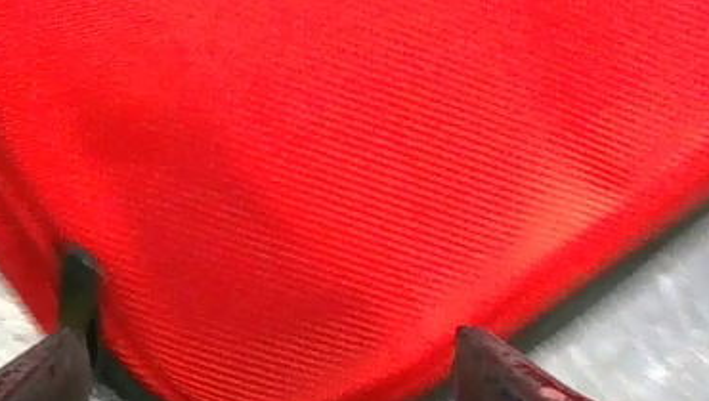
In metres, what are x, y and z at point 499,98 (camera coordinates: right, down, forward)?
(0.031, -0.022, 0.185)

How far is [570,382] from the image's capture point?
28.0cm

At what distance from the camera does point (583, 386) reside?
11.11 inches

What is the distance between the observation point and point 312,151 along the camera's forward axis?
181 millimetres

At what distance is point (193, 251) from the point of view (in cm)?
18.4

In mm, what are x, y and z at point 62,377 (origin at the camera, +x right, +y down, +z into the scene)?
(-45, 27, 123)

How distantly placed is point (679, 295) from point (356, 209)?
0.504 ft

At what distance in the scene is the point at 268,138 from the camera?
180 millimetres

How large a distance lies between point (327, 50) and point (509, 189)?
5.1 centimetres

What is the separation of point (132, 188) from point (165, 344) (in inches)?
1.45

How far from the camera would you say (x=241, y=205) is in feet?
0.596

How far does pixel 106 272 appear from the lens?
184 mm

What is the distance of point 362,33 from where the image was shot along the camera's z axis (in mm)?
182

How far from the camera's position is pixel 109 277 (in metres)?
0.184

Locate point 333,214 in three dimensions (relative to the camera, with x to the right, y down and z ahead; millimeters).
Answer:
(-5, 3, 183)
